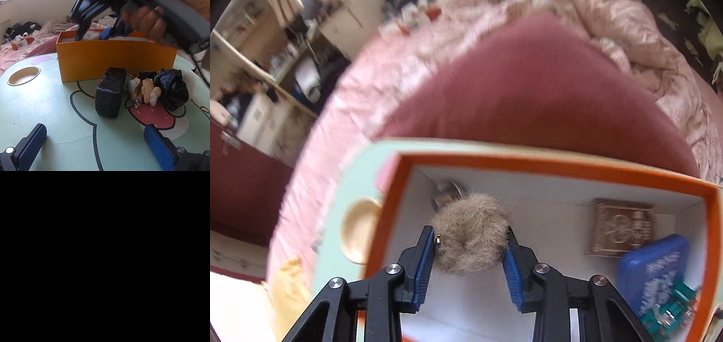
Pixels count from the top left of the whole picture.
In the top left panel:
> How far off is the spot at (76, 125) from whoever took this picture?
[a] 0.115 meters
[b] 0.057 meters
a
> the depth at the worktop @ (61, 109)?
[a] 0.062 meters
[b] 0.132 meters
b
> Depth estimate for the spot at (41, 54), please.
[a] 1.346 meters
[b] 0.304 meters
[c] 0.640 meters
b
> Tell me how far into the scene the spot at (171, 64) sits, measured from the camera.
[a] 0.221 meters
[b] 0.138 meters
a
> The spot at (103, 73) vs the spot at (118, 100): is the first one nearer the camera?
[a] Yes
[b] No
b
